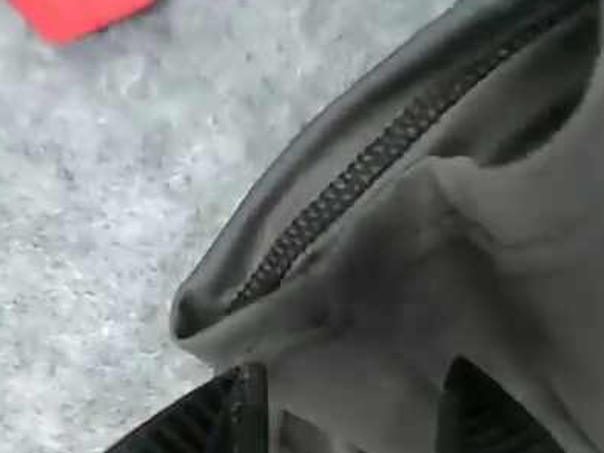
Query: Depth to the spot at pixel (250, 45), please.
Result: Somewhere near 13.2 centimeters.
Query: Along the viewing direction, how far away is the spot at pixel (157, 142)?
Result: I'd say 13.8 centimeters.
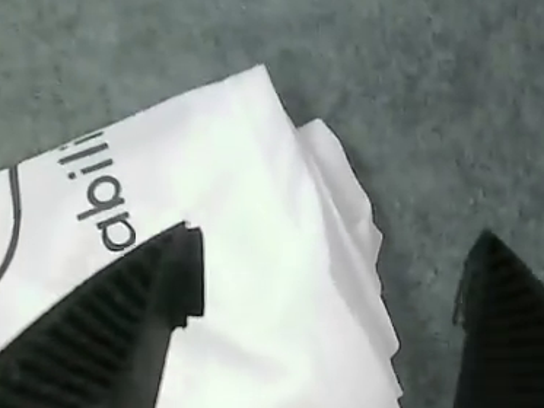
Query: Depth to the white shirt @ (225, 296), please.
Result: Somewhere near 23.1 centimeters.
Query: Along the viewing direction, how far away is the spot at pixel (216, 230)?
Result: I'd say 23.5 centimeters.
